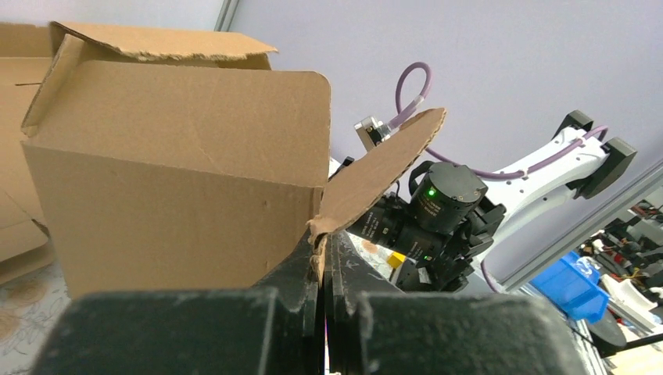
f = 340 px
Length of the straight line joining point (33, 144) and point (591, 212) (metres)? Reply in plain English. Measured point to point, point (33, 144) and point (591, 212) are 0.935 m apart.
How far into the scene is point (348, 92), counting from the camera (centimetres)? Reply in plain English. The distance from the camera to point (348, 92) is 86.7 cm.
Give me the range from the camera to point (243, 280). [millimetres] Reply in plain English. The range from the camera to point (243, 280) is 173 mm.
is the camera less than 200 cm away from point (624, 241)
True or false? True
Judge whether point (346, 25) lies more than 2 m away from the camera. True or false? False
